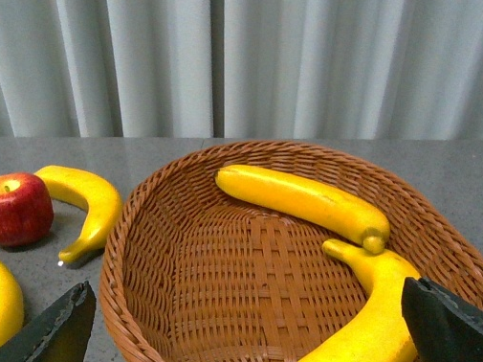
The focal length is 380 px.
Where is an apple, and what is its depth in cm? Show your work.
Pixel: (12, 203)
Endpoints: (9, 173), (19, 244)
Size in the image = √((19 − 9)² + (244 − 173)²) = 72 px
True size ≈ 7.1 cm
Distance from the camera = focal length × true size / size in the image = 380 × 7.1 / 72 = 37.5 cm
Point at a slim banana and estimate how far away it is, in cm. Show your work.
Pixel: (323, 204)
Endpoints: (224, 167), (389, 234)
Size in the image = √((389 − 224)² + (234 − 167)²) = 178 px
True size ≈ 17.3 cm
Distance from the camera = focal length × true size / size in the image = 380 × 17.3 / 178 = 36.9 cm
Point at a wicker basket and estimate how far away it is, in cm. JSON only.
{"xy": [221, 287], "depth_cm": 31.4}
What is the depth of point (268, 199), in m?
0.388
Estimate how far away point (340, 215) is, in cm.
34.3
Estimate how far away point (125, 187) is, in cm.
50.0
